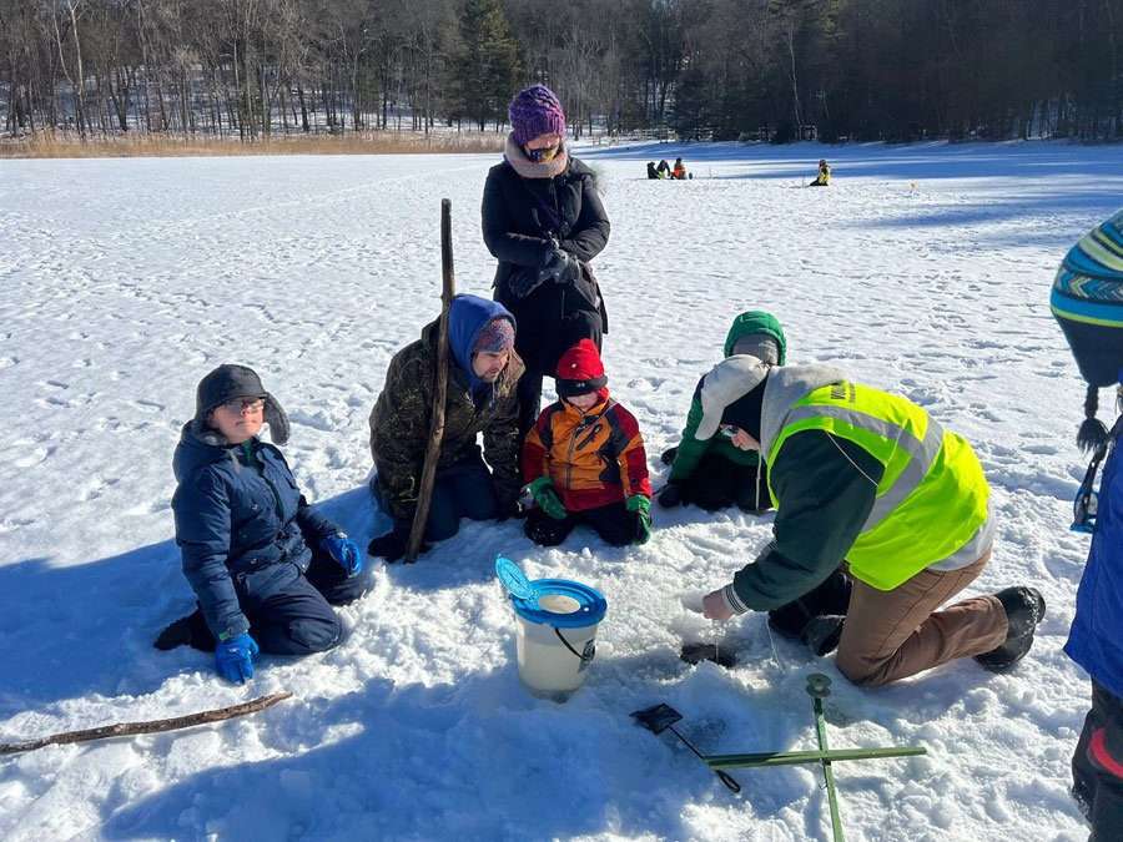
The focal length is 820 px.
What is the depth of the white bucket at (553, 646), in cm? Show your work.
Edge pixels: (558, 579), (558, 699)
Actual span ≈ 37.3 cm
Span in pixels = 699 - 579 = 120 px
Depth = focal length * actual span / span in pixels = 820 * 37.3 / 120 = 254.9 cm
